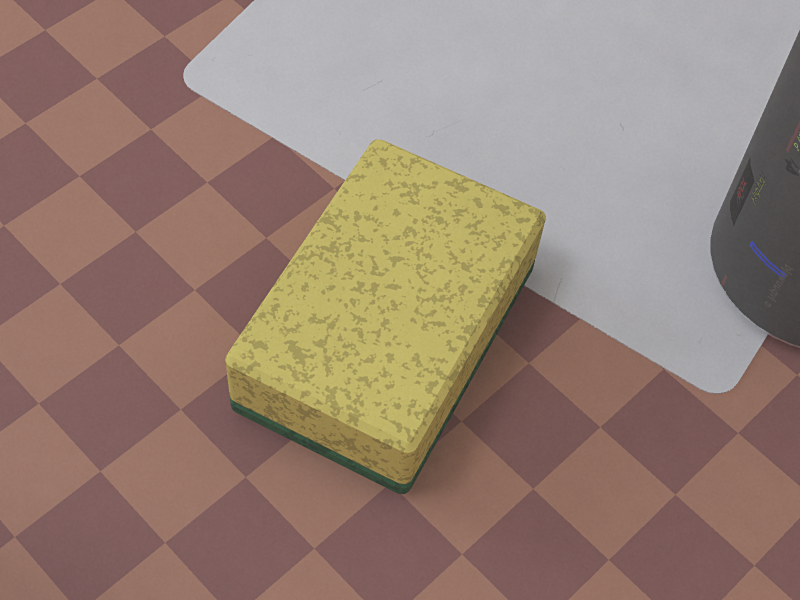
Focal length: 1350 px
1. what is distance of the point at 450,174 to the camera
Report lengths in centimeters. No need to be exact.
about 40 centimetres
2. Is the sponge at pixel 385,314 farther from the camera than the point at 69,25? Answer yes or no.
no
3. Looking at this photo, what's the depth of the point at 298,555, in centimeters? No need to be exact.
about 37 centimetres
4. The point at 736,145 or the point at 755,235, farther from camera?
the point at 736,145
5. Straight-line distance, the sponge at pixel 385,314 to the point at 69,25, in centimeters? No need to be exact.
about 17 centimetres
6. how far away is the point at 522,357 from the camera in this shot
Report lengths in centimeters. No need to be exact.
about 40 centimetres
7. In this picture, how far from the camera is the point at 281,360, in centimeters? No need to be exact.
about 36 centimetres
